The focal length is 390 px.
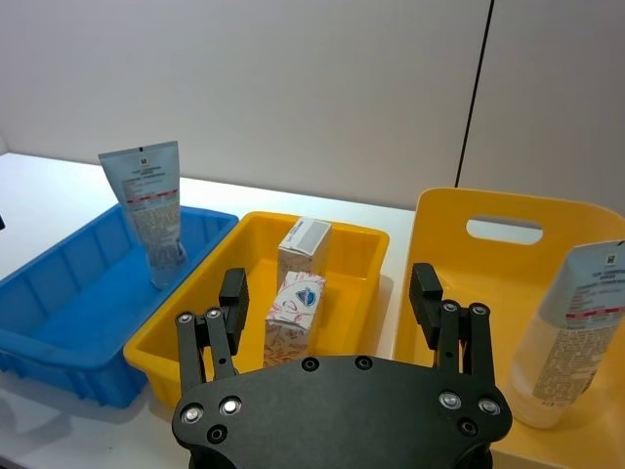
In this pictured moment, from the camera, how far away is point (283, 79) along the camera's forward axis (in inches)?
21.57

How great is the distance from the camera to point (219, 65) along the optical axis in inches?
22.38

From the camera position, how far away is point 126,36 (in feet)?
1.94

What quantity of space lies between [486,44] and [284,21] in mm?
254

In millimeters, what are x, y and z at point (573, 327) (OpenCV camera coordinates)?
(177, 64, 259)

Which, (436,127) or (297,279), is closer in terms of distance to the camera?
(297,279)

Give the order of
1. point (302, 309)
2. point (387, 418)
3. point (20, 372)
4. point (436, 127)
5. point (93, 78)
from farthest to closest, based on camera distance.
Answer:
point (93, 78), point (436, 127), point (20, 372), point (302, 309), point (387, 418)

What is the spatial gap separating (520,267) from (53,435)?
0.49m

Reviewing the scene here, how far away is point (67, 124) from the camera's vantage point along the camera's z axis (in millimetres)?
744

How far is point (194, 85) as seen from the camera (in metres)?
0.60

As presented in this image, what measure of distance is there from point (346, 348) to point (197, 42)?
0.49 metres

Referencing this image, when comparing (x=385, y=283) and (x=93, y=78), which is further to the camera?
(x=93, y=78)

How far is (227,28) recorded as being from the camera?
53.2 centimetres

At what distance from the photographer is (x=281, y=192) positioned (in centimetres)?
66.0

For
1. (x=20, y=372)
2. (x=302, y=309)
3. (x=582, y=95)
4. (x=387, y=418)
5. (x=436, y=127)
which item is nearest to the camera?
(x=387, y=418)

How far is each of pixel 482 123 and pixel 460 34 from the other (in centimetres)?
11.3

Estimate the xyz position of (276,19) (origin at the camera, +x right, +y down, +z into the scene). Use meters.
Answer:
(-0.050, -0.284, 0.503)

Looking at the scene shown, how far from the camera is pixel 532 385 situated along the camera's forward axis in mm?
298

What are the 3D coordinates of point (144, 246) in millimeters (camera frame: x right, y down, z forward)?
(-177, 14, 397)

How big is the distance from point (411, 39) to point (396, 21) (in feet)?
0.09

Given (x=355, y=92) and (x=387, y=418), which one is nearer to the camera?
(x=387, y=418)

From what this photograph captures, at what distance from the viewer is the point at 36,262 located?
0.42 meters

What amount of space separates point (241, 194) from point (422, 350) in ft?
1.34
